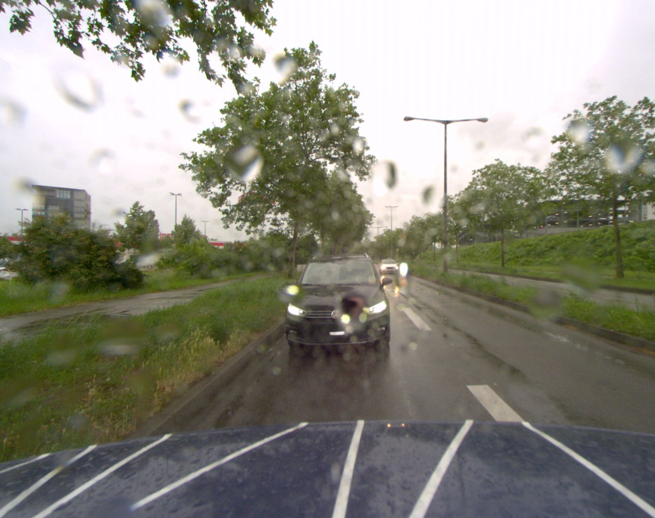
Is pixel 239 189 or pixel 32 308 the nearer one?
pixel 32 308

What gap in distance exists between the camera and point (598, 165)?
16.1m

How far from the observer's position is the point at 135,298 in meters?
14.7

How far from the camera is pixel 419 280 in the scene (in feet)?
69.9

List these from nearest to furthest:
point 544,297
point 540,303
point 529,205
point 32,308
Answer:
point 540,303 → point 544,297 → point 32,308 → point 529,205

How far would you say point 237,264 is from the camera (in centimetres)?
3029

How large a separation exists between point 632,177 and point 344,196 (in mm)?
20531

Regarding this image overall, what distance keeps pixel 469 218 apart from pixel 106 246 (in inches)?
1127

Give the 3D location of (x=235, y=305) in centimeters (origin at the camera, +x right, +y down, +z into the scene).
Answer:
(-283, 149, 1059)

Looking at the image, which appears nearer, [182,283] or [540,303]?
[540,303]

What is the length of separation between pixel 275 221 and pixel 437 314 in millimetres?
13088

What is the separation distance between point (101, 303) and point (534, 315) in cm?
1466

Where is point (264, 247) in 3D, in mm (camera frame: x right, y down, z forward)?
(-6574, -1185, 35803)

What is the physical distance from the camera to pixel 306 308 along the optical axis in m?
5.15

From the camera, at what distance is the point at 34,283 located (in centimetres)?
1369

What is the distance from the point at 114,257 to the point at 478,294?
15789mm

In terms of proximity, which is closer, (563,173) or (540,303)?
(540,303)

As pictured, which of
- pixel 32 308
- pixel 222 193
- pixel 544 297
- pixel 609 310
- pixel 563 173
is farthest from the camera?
pixel 563 173

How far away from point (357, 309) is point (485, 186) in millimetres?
31233

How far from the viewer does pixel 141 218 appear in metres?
29.2

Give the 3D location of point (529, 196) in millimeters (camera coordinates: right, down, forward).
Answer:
(20229, -6181, 29897)

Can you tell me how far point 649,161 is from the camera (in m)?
14.4

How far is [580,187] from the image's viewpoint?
19.1 metres
